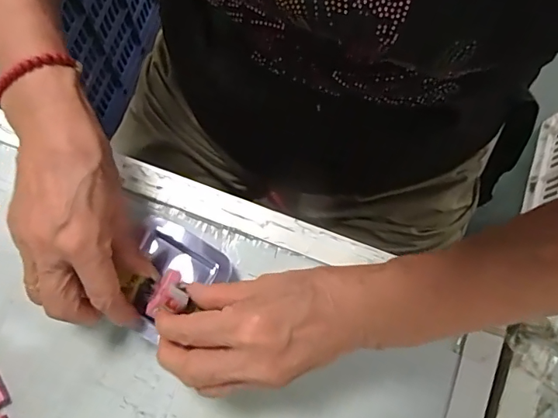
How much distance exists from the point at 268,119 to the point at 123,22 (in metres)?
0.788

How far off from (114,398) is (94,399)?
14 millimetres

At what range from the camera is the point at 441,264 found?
0.830 feet

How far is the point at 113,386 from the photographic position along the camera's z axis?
0.994 feet

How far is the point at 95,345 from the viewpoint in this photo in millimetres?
306

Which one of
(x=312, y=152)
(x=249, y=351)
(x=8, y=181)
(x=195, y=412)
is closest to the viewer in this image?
(x=249, y=351)

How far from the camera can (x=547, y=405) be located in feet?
1.085

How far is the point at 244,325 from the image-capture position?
9.19 inches

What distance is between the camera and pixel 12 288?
12.42 inches

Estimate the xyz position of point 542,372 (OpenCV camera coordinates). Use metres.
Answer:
(0.184, 0.117, 0.337)

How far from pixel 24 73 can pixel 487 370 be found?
1.162 ft

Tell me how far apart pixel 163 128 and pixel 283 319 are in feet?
0.985

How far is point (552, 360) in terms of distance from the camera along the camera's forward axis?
0.339 m

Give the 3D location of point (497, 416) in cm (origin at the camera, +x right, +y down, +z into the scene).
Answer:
(14.9, 14.5, 32.3)

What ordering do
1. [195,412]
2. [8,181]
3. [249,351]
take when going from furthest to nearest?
[8,181]
[195,412]
[249,351]

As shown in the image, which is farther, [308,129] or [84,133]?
[308,129]

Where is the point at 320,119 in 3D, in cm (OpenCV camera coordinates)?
(3.2, -7.1, 38.0)

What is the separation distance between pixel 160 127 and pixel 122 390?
0.271m

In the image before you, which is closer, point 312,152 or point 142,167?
point 142,167

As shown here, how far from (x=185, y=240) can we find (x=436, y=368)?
0.200 m

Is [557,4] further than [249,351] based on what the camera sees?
Yes

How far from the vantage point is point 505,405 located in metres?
0.326

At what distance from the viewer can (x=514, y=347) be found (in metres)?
0.337
